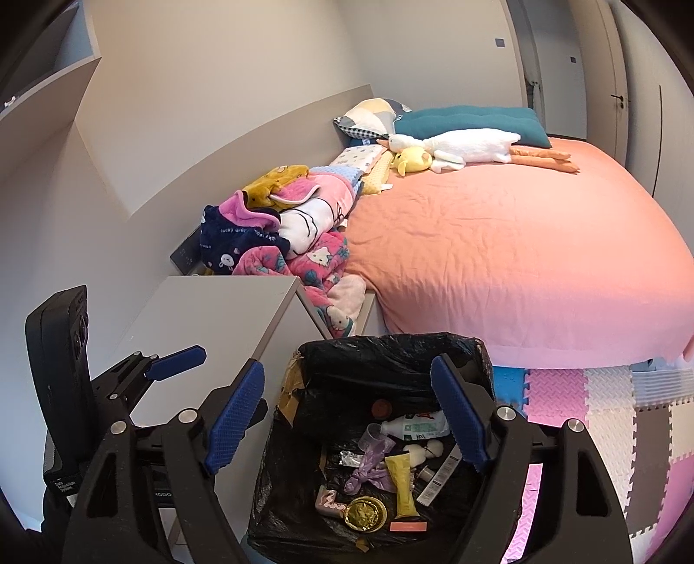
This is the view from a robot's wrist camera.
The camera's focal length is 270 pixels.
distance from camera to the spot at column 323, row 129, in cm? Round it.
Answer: ~139 cm.
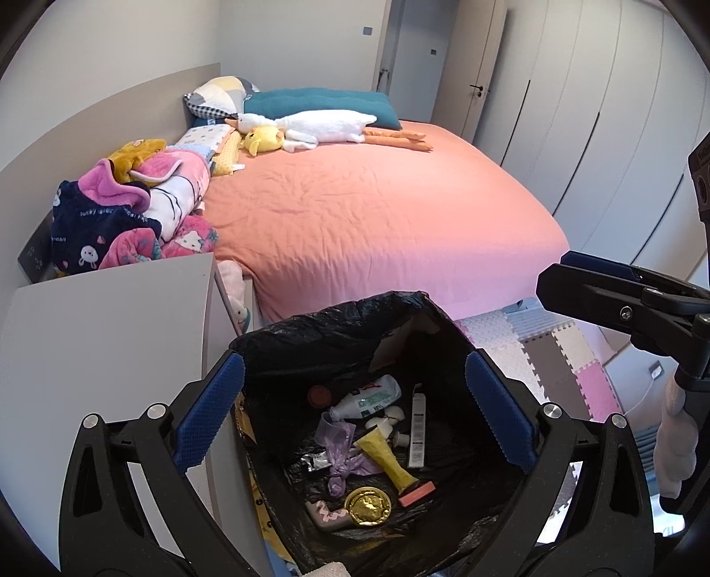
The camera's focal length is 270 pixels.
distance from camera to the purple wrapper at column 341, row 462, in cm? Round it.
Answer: ~39 cm.
